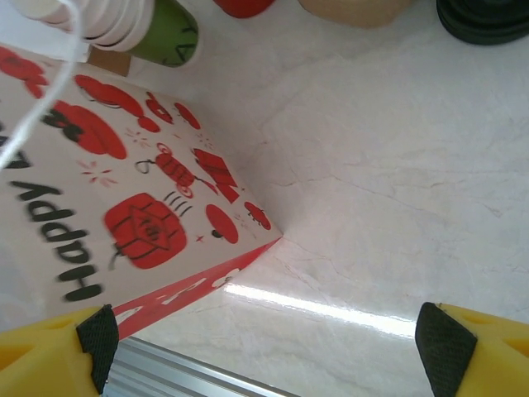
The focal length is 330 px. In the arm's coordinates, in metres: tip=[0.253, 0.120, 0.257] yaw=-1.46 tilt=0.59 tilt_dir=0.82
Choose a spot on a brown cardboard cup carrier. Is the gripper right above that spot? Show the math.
Brown cardboard cup carrier: pixel (366, 14)
Spot straight below the gripper: (365, 229)
Offset right in the image ~ 0.010 m
Offset up in the image ~ 0.171 m
Image right, in the arm's axes = (cos(yaw), sin(yaw)) = (cos(-1.46), sin(-1.46)) = (0.111, -0.994)
Image up, in the arm's axes = (-sin(yaw), cos(yaw)) = (0.994, 0.111)
Move = offset right * image right + offset up * image up = 0.010 * (0.111, -0.994) + 0.171 * (0.994, 0.111) = (0.171, 0.009) m
Goal = tip + move = (0.253, 0.120) + (0.171, 0.009) = (0.424, 0.129) m
Length of the move = sqrt(0.171**2 + 0.009**2) = 0.171 m
Lined up (within 0.02 m)? 0.171 >= 0.02, so no
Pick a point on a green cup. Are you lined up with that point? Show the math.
Green cup: pixel (169, 43)
Spot straight below the gripper: (365, 229)
Offset right in the image ~ -0.189 m
Offset up in the image ~ 0.195 m
Image right, in the arm's axes = (cos(yaw), sin(yaw)) = (cos(-1.46), sin(-1.46)) = (0.111, -0.994)
Image up, in the arm's axes = (-sin(yaw), cos(yaw)) = (0.994, 0.111)
Move = offset right * image right + offset up * image up = -0.189 * (0.111, -0.994) + 0.195 * (0.994, 0.111) = (0.173, 0.210) m
Goal = tip + move = (0.253, 0.120) + (0.173, 0.210) = (0.426, 0.330) m
Length of the move = sqrt(0.173**2 + 0.210**2) = 0.272 m
Lined up (within 0.02 m)? 0.272 >= 0.02, so no
